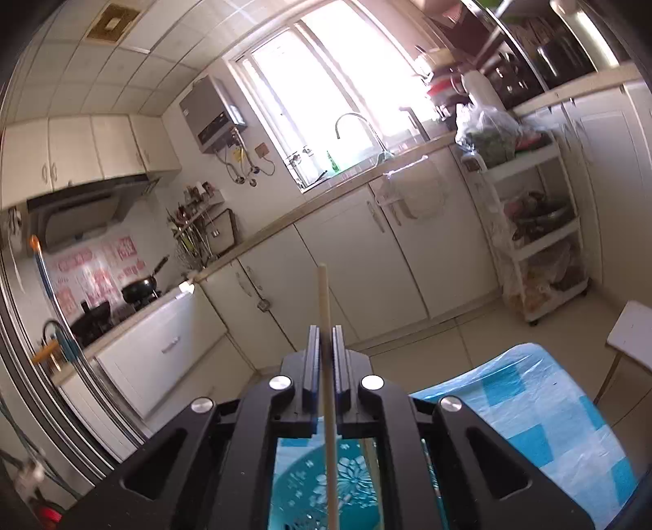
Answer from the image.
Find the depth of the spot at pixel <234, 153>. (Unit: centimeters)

154 cm

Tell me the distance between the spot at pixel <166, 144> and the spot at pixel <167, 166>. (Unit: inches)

10 in

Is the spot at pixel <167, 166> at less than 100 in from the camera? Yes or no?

yes

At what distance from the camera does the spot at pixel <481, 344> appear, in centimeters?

84 cm

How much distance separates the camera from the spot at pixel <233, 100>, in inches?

56 in

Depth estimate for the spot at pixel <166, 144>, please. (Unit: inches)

62 in

